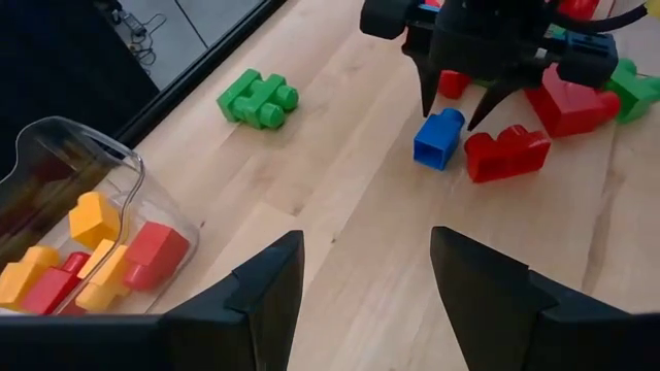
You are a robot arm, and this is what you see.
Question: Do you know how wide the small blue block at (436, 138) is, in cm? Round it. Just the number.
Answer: 4

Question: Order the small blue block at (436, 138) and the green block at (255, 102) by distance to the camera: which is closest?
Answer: small blue block

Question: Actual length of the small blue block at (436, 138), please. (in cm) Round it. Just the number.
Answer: 6

